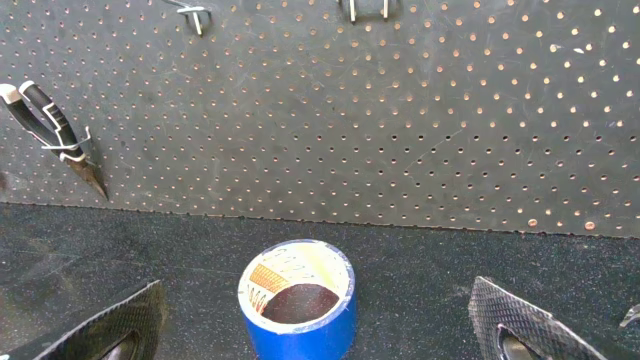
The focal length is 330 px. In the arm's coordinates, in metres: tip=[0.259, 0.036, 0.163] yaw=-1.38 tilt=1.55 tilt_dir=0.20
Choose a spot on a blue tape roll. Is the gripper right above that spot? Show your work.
Blue tape roll: pixel (297, 300)
Where the gripper would land: below the picture
Error right in the picture ≈ -0.034 m
Error up in the picture ≈ 0.134 m
Picture right, in the arm's axes = (cos(yaw), sin(yaw)) = (cos(-1.38), sin(-1.38)) = (0.190, -0.982)
Picture up, in the arm's axes = (-sin(yaw), cos(yaw)) = (0.982, 0.190)
Move = error right × picture right + error up × picture up = -0.034 × (0.190, -0.982) + 0.134 × (0.982, 0.190) = (0.125, 0.059) m
New position = tip + move = (0.259, 0.036) + (0.125, 0.059) = (0.384, 0.095) m
Distance to move = √(0.125² + 0.059²) = 0.138 m
Lined up (within 0.02 m)? 0.138 ≥ 0.02, so no
